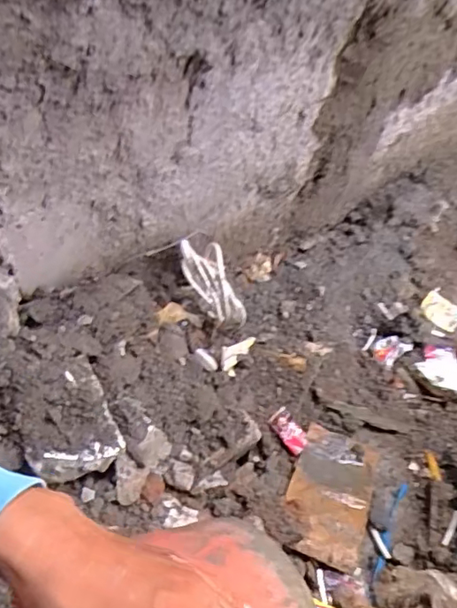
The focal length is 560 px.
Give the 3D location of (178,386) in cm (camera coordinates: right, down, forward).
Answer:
(-7.5, 12.7, 83.8)

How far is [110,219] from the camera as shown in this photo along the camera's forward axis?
3.053ft

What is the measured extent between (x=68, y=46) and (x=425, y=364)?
903mm

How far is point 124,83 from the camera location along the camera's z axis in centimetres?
78.3

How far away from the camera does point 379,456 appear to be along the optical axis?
0.986 m

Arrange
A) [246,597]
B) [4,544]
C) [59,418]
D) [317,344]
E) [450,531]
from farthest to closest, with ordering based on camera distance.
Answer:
1. [317,344]
2. [450,531]
3. [59,418]
4. [246,597]
5. [4,544]

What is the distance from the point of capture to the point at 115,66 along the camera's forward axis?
2.484ft

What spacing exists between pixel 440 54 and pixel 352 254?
46.0cm

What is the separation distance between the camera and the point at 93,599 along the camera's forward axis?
27.1 cm

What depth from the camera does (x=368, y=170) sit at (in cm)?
135.0

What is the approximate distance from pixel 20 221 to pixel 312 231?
0.722 metres

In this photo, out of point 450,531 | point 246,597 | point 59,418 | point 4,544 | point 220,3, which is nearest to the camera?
point 4,544

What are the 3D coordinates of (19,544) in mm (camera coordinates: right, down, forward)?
(-107, 123, 279)

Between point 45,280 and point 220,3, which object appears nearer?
point 220,3

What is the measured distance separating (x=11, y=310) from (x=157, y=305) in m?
0.263

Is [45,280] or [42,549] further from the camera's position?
[45,280]

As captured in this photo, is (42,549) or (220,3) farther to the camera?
(220,3)

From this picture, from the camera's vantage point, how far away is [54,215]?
0.867m

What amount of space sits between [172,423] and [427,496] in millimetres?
482

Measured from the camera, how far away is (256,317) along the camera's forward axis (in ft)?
3.917

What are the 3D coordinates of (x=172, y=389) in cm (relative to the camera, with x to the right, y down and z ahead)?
(-8.4, 13.1, 83.2)

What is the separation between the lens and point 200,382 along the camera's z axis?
33.81 inches

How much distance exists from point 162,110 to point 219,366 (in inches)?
15.98
